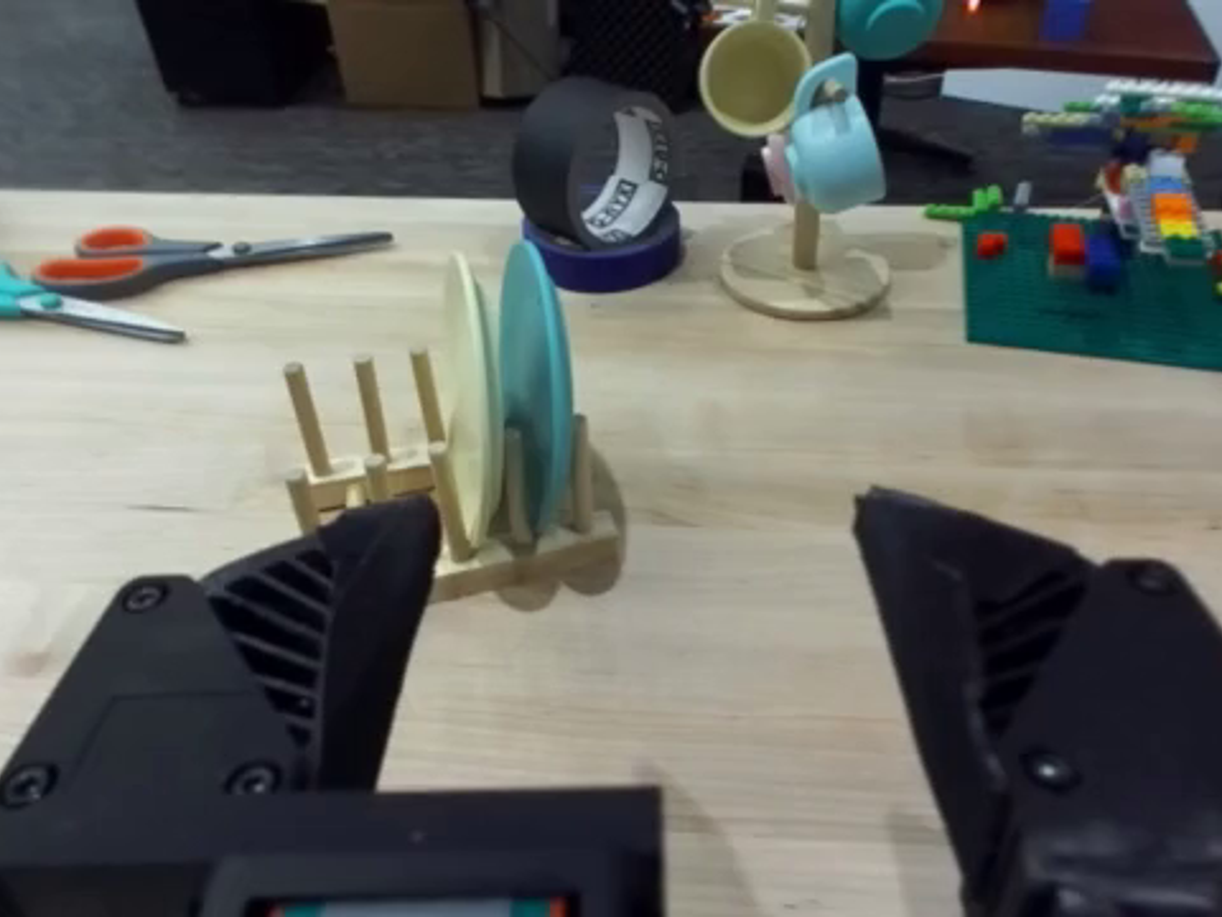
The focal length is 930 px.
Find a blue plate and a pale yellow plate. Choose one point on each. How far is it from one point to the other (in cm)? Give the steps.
Blue plate: pixel (538, 385), depth ≈ 32.4 cm
Pale yellow plate: pixel (469, 380), depth ≈ 33.4 cm
Gap across the image ≈ 2.6 cm
Depth gap = 33.4 − 32.4 = 1.0 cm
Total distance = √(gap across the image² + depth gap²) = √(2.6² + 1.0²) = 2.8 cm
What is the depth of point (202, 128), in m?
3.04
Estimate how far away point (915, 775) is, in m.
0.31
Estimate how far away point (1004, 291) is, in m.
0.54
